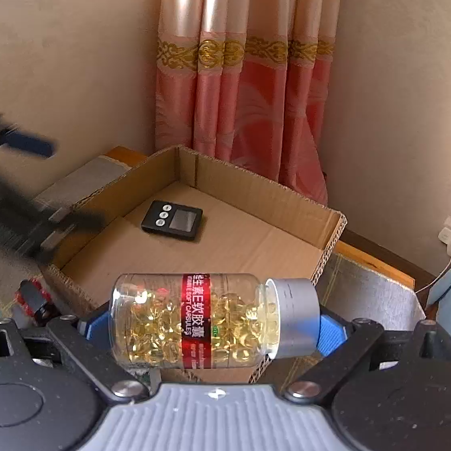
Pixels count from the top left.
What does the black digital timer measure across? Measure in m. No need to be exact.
0.07 m
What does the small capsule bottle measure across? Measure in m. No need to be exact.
0.04 m
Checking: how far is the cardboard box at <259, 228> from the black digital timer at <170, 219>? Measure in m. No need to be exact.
0.12 m
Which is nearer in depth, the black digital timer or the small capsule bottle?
The small capsule bottle
